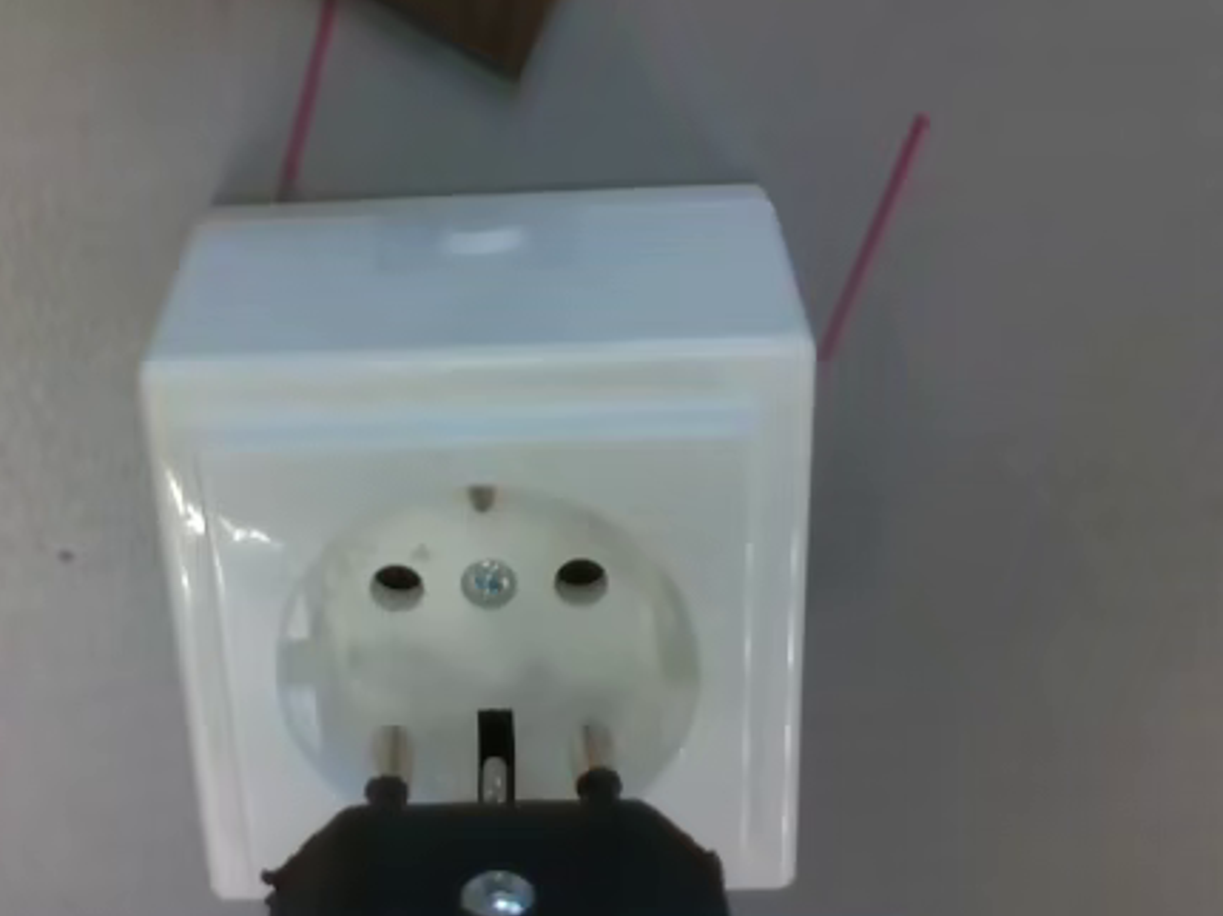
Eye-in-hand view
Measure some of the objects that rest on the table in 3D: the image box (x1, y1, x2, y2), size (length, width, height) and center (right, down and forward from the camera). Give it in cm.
white power socket: [142, 188, 813, 896], [5.8, 5.8, 5.0], [-1.3, 0.6, 18.2] cm

